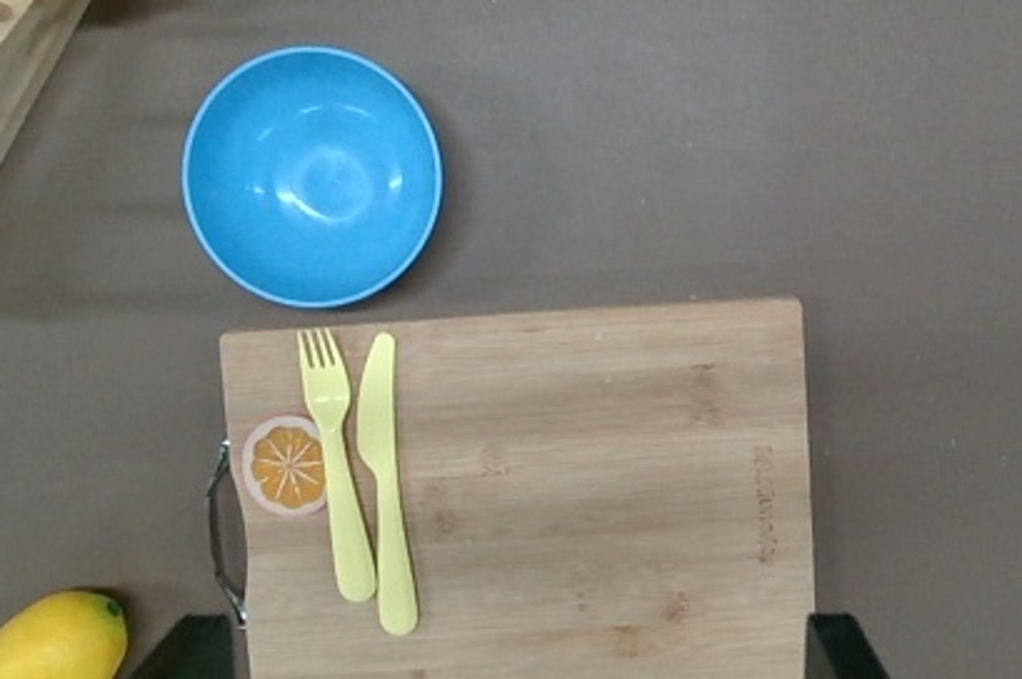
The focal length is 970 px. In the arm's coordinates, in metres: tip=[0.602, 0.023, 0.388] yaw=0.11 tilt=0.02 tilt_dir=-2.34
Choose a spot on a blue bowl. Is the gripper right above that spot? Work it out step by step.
Blue bowl: at (311, 170)
Going straight down, the gripper lands at: (573, 314)
Error right in the picture ≈ -0.145 m
Error up in the picture ≈ 0.082 m
Picture right, in the arm's axes = (cos(yaw), sin(yaw)) = (cos(0.11), sin(0.11)) = (0.994, 0.110)
Picture up, in the arm's axes = (-sin(yaw), cos(yaw)) = (-0.110, 0.994)
Move = error right · picture right + error up · picture up = -0.145 · (0.994, 0.110) + 0.082 · (-0.110, 0.994) = (-0.153, 0.066) m
New position = tip + move = (0.602, 0.023) + (-0.153, 0.066) = (0.449, 0.089) m
Length of the move = √((-0.153)² + 0.066²) = 0.167 m
Lined up (within 0.02 m)? 0.167 ≥ 0.02, so no
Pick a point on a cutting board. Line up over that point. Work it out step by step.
Cutting board: at (605, 460)
Going straight down, the gripper lands at: (573, 314)
Error right in the picture ≈ 0.016 m
Error up in the picture ≈ -0.083 m
Picture right, in the arm's axes = (cos(yaw), sin(yaw)) = (cos(0.11), sin(0.11)) = (0.994, 0.110)
Picture up, in the arm's axes = (-sin(yaw), cos(yaw)) = (-0.110, 0.994)
Move = error right · picture right + error up · picture up = 0.016 · (0.994, 0.110) + (-0.083) · (-0.110, 0.994) = (0.025, -0.081) m
New position = tip + move = (0.602, 0.023) + (0.025, -0.081) = (0.627, -0.058) m
Length of the move = √(0.025² + (-0.081)²) = 0.085 m
Lined up before moving (within 0.02 m)? 0.085 ≥ 0.02, so no
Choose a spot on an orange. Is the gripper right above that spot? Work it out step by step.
Orange: at (283, 460)
Going straight down, the gripper lands at: (573, 314)
Error right in the picture ≈ -0.167 m
Error up in the picture ≈ -0.080 m
Picture right, in the arm's axes = (cos(yaw), sin(yaw)) = (cos(0.11), sin(0.11)) = (0.994, 0.110)
Picture up, in the arm's axes = (-sin(yaw), cos(yaw)) = (-0.110, 0.994)
Move = error right · picture right + error up · picture up = -0.167 · (0.994, 0.110) + (-0.080) · (-0.110, 0.994) = (-0.157, -0.098) m
New position = tip + move = (0.602, 0.023) + (-0.157, -0.098) = (0.445, -0.075) m
Length of the move = √((-0.157)² + (-0.098)²) = 0.185 m
Lined up (within 0.02 m)? 0.185 ≥ 0.02, so no
